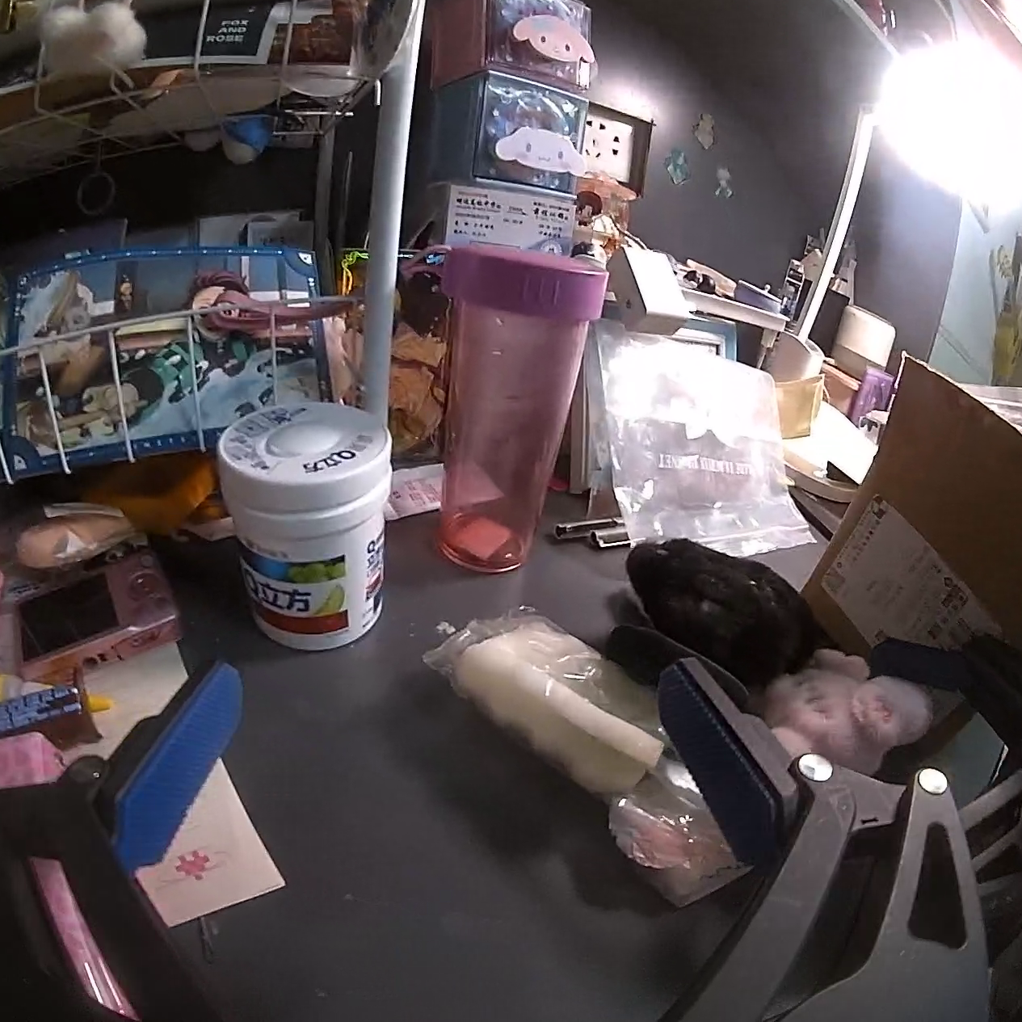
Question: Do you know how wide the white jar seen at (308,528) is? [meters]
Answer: 0.061 m

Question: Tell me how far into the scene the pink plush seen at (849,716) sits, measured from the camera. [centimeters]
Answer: 13.1 cm

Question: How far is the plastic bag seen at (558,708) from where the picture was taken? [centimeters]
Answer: 17.1 cm

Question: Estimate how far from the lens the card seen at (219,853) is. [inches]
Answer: 5.2 in

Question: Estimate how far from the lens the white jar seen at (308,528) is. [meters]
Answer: 0.178 m

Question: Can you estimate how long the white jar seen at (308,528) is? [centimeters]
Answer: 11.3 cm

